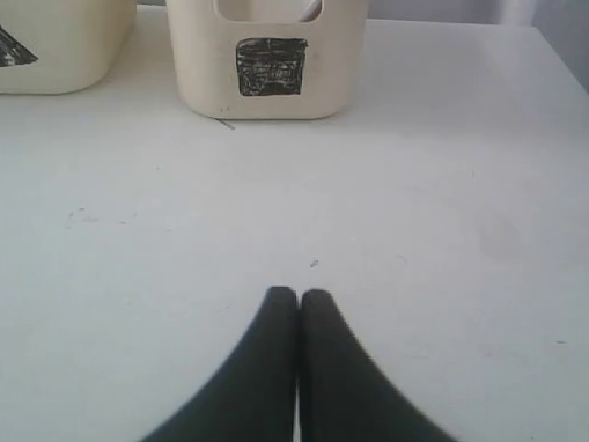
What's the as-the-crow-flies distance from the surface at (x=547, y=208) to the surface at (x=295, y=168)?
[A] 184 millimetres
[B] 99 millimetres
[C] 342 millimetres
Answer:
[A]
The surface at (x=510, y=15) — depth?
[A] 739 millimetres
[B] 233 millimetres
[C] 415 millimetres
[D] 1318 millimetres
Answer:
[A]
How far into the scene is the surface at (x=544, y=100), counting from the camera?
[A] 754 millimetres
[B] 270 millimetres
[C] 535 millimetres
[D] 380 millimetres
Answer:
[C]
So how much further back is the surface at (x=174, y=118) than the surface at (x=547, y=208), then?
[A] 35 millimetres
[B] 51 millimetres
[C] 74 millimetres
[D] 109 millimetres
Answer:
[C]
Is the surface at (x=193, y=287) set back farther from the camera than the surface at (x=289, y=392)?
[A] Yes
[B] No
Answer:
[A]
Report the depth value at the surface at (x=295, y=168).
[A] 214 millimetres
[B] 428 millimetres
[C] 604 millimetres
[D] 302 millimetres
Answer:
[B]
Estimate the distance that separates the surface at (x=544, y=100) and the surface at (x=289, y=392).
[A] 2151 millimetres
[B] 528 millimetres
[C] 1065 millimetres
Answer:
[B]
